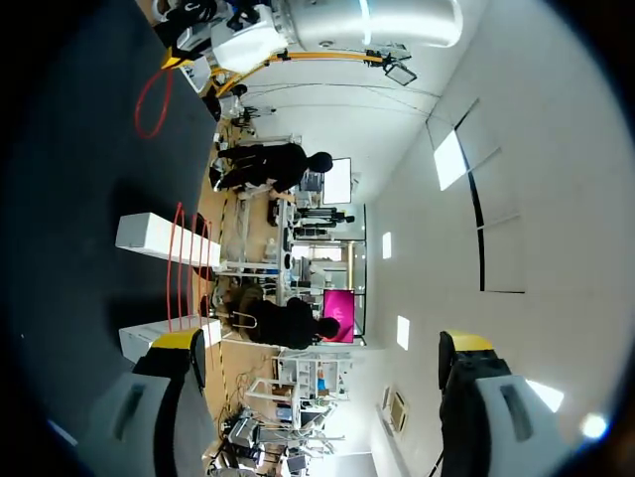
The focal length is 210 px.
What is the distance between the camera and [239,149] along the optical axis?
1.721 meters

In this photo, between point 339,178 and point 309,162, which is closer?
point 309,162

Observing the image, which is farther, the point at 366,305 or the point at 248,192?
the point at 366,305

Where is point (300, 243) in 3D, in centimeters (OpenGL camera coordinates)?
(-62.9, -1.4, -577.6)

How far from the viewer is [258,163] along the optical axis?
1.675 meters

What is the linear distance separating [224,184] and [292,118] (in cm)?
163.8

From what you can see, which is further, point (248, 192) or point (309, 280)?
point (309, 280)

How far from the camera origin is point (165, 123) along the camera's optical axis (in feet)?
1.131

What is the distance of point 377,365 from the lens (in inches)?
169.01

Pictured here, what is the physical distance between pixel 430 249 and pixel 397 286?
61.01 inches

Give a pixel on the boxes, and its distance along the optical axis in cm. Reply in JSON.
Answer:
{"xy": [150, 238], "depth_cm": 26.3}

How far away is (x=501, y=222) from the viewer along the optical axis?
50.38 inches

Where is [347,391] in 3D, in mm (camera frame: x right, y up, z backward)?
(597, -3531, -4084)

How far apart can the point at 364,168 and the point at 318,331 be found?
11.730 ft

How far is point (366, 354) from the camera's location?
4389 millimetres

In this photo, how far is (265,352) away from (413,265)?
3158mm

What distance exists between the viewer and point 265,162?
1.677 m

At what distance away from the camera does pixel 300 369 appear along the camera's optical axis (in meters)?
4.052
